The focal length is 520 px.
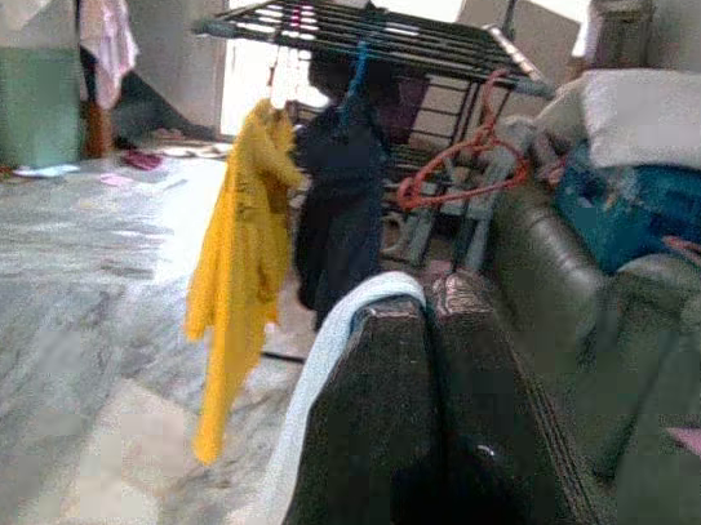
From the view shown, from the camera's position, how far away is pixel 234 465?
3.431 feet

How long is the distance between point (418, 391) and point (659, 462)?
38.91 inches

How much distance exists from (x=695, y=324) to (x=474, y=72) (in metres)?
0.562

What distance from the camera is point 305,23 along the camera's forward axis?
40.91 inches

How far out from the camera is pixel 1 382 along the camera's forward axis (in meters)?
1.140

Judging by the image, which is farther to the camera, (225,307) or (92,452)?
(92,452)

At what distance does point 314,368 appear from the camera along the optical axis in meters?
0.092

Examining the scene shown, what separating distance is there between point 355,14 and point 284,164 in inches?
23.20

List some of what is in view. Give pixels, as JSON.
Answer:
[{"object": "drying rack", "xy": [369, 40]}]

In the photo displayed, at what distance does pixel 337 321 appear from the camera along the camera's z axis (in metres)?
0.088

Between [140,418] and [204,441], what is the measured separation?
35.6 cm

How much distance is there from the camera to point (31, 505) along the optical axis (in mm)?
919

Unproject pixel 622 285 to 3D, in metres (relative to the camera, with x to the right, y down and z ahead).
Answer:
(0.581, 0.049, 1.078)

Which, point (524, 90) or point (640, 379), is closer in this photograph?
point (524, 90)

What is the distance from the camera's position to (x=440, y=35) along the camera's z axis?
1159mm

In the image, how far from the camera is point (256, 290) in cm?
84.4

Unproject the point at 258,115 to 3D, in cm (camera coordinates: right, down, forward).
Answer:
(-13.4, -21.7, 76.9)
